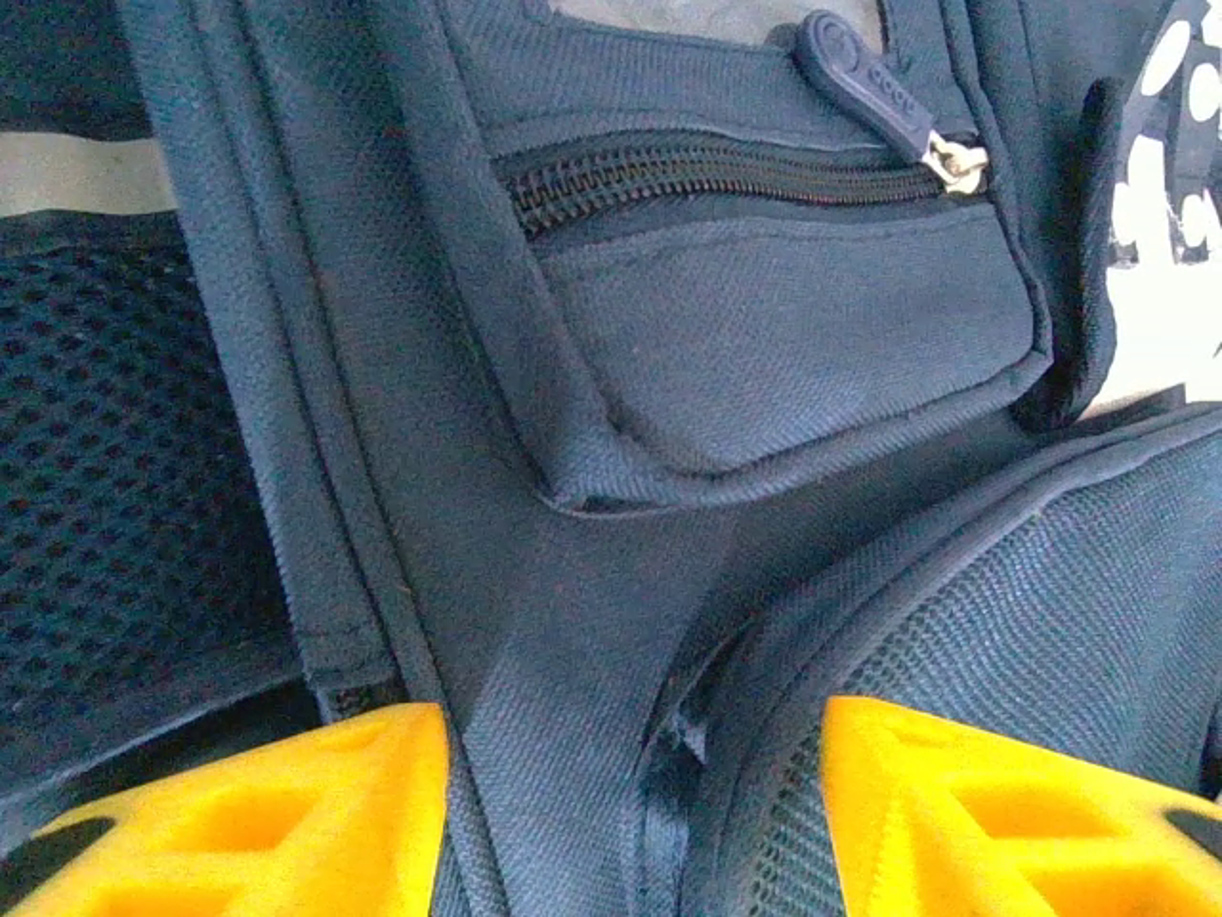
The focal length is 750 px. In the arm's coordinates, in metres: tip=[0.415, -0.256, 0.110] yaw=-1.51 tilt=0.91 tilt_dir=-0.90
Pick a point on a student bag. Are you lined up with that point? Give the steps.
Student bag: pixel (535, 631)
Spot straight below the gripper: (580, 724)
Gap right in the image: about -0.007 m
Gap up in the image: about 0.012 m
Image right, in the arm's axes = (cos(yaw), sin(yaw)) = (cos(-1.51), sin(-1.51)) = (0.061, -0.998)
Image up, in the arm's axes = (-sin(yaw), cos(yaw)) = (0.998, 0.061)
Move = gap right * image right + gap up * image up = -0.007 * (0.061, -0.998) + 0.012 * (0.998, 0.061) = (0.012, 0.008) m
Goal = tip + move = (0.415, -0.256) + (0.012, 0.008) = (0.427, -0.248) m
Distance to move = sqrt(0.012^2 + 0.008^2) = 0.014 m
Lined up (within 0.02 m)? 0.014 < 0.02, so yes
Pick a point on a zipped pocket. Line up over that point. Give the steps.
Zipped pocket: pixel (783, 335)
Spot straight below the gripper: (580, 724)
Gap right in the image: about 0.022 m
Gap up in the image: about 0.053 m
Image right, in the arm's axes = (cos(yaw), sin(yaw)) = (cos(-1.51), sin(-1.51)) = (0.061, -0.998)
Image up, in the arm's axes = (-sin(yaw), cos(yaw)) = (0.998, 0.061)
Move = gap right * image right + gap up * image up = 0.022 * (0.061, -0.998) + 0.053 * (0.998, 0.061) = (0.054, -0.019) m
Goal = tip + move = (0.415, -0.256) + (0.054, -0.019) = (0.469, -0.275) m
Distance to move = sqrt(0.054^2 + (-0.019)^2) = 0.057 m
Lined up before the move (within 0.02 m)? 0.057 >= 0.02, so no
